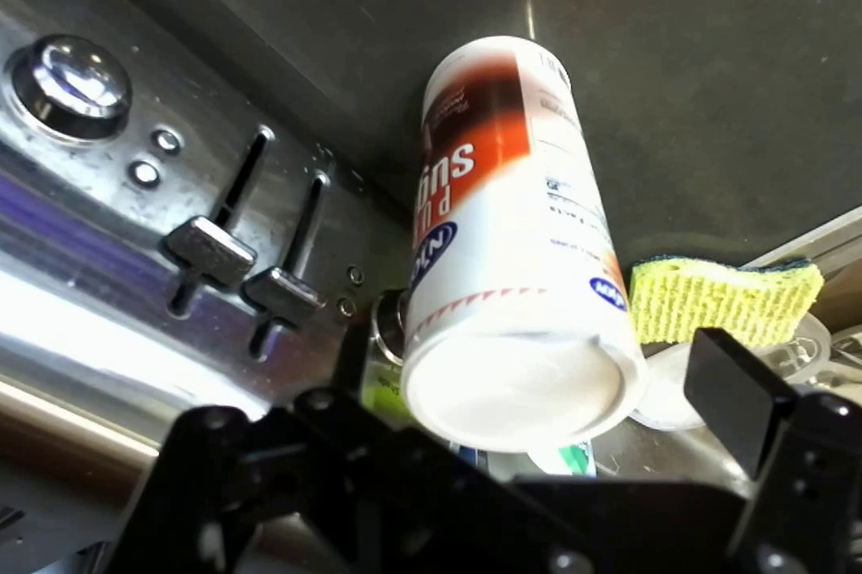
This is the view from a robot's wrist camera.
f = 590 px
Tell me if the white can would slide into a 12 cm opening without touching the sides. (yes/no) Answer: yes
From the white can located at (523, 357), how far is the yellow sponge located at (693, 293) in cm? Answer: 25.8
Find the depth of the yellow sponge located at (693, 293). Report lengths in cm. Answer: 38.6
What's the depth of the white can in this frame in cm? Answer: 17.5
